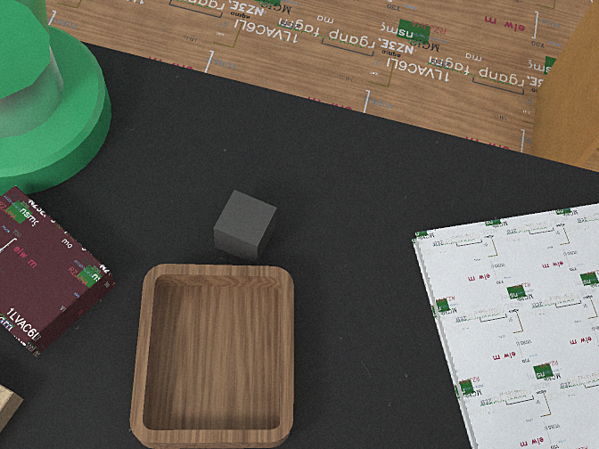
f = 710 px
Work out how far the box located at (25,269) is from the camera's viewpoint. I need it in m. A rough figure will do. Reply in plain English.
Looks like 0.46 m.
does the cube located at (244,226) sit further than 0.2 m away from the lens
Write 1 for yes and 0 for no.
1
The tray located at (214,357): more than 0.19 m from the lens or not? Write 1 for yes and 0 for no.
1
